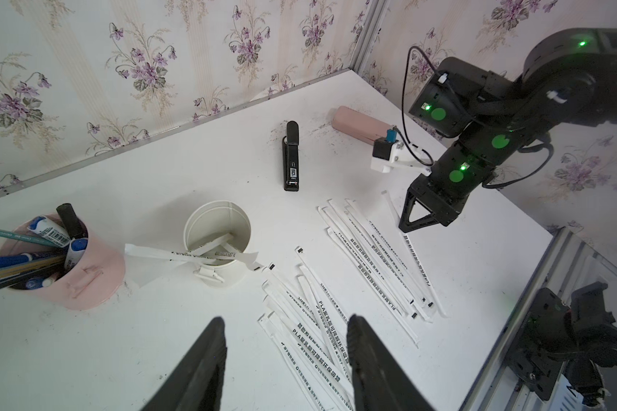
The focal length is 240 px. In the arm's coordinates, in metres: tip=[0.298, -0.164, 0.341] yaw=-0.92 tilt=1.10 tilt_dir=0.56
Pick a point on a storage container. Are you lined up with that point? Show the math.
Storage container: at (213, 217)
Where the gripper would land if lowered vertically: (255, 365)
Offset right in the image ≈ -0.085 m
Offset up in the image ≈ 0.180 m
Image right, in the arm's axes = (cos(yaw), sin(yaw)) = (cos(-0.92), sin(-0.92)) = (0.606, -0.796)
Image up, in the arm's axes = (-sin(yaw), cos(yaw)) = (0.796, 0.606)
Move = offset right · image right + offset up · image up = -0.085 · (0.606, -0.796) + 0.180 · (0.796, 0.606) = (0.092, 0.177) m
New position = tip + move = (0.298, -0.164) + (0.092, 0.177) = (0.390, 0.013) m
Length of the move = √(0.092² + 0.177²) = 0.199 m
Lined up (within 0.02 m)? 0.199 ≥ 0.02, so no
